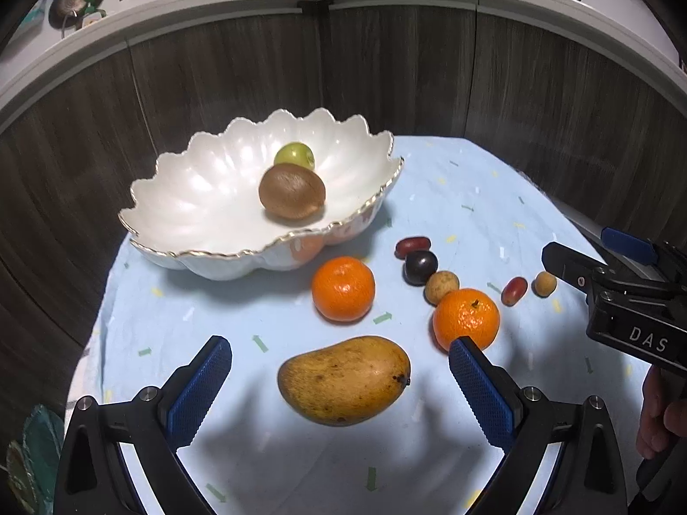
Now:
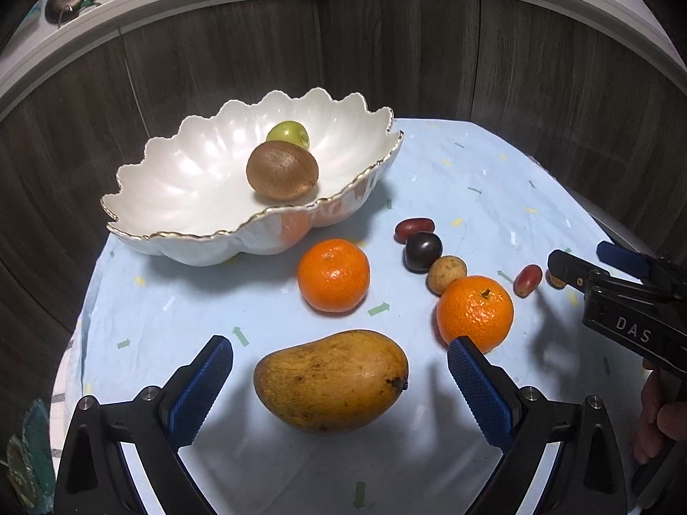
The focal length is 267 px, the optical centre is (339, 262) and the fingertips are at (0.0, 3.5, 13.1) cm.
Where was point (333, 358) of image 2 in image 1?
[348, 359]
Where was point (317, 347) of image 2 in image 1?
[333, 350]
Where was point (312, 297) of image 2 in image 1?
[325, 308]
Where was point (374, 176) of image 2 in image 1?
[379, 202]
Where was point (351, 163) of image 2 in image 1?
[354, 184]
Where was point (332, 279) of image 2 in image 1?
[344, 293]
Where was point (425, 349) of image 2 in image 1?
[423, 352]
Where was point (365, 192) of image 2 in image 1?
[371, 215]
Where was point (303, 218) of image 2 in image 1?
[319, 240]
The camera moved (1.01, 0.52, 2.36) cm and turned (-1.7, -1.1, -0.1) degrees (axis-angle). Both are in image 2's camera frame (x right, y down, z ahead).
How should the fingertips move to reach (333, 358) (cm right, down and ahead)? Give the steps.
In image 1: (348, 359)
Lens distortion: small
Corrected for the turn = (348, 359) rotated by (1.7, 1.1, 0.1) degrees = (353, 350)
Disparity in x = 353 − 333 = 20 px
Pixels from centre = 353 − 339 = 14 px
Depth = (focal length × move right − pixels from centre × move ahead) ÷ disparity = (267 × 1.01 − 14 × 2.36) ÷ 20 = (269.67 − 33.04) ÷ 20 = 236.63 ÷ 20 = 11.8 cm
Right of the camera ≈ -0.3 cm
Down from the camera ≈ 4.5 cm
From the fingertips = (right, down, depth) − fingertips = (-0.3, 4.5, 11.8) − (0.0, 3.5, 13.1) = (-0.3, 1.0, -1.3) cm
Is that point where the fingertips would close? yes
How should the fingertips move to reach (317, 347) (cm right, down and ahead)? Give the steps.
In image 1: (333, 350)
Lens distortion: small
Corrected for the turn = (333, 350) rotated by (1.7, 1.1, 0.1) degrees = (338, 341)
Disparity in x = 338 − 317 = 21 px
Pixels from centre = 338 − 339 = -1 px
Depth = (focal length × move right − pixels from centre × move ahead) ÷ disparity = (267 × 1.01 − (-1) × 2.36) ÷ 21 = (269.67 − (-2.36)) ÷ 21 = 272.03 ÷ 21 = 13.0 cm
Right of the camera ≈ -1.1 cm
Down from the camera ≈ 4.3 cm
From the fingertips = (right, down, depth) − fingertips = (-1.1, 4.3, 13.0) − (0.0, 3.5, 13.1) = (-1.1, 0.8, -0.1) cm
Is that point where the fingertips would close? yes
